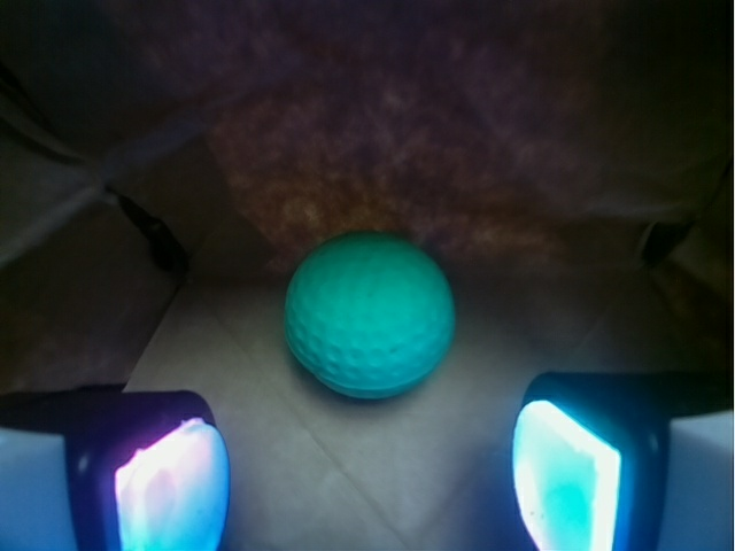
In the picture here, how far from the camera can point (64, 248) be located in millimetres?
86

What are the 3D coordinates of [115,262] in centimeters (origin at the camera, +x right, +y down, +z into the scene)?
(-6.6, -0.5, 10.4)

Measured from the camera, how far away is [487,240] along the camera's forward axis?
119mm

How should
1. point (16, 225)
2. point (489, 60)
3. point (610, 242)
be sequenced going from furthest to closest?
point (610, 242) → point (489, 60) → point (16, 225)

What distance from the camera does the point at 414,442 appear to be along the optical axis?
0.090 m

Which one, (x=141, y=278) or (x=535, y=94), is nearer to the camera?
(x=535, y=94)

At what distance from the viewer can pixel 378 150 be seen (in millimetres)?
105

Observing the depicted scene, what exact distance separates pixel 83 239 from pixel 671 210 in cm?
14.6

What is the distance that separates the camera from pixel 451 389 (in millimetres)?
96

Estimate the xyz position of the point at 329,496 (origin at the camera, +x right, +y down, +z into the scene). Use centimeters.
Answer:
(-0.5, 4.9, 8.4)

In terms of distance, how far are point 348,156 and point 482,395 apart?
7.4 cm

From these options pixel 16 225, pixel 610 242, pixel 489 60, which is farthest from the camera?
pixel 610 242

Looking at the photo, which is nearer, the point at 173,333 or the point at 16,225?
the point at 16,225

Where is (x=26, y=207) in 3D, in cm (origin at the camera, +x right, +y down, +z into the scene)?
(-5.6, -1.3, 6.1)

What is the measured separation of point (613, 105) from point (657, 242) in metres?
0.046

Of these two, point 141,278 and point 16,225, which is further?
point 141,278

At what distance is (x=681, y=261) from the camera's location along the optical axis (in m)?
0.094

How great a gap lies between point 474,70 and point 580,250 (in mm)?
64

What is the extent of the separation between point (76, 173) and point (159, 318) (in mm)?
63

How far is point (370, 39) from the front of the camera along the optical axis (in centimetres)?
8.3

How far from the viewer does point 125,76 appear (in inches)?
2.61

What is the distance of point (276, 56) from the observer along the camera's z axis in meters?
0.082
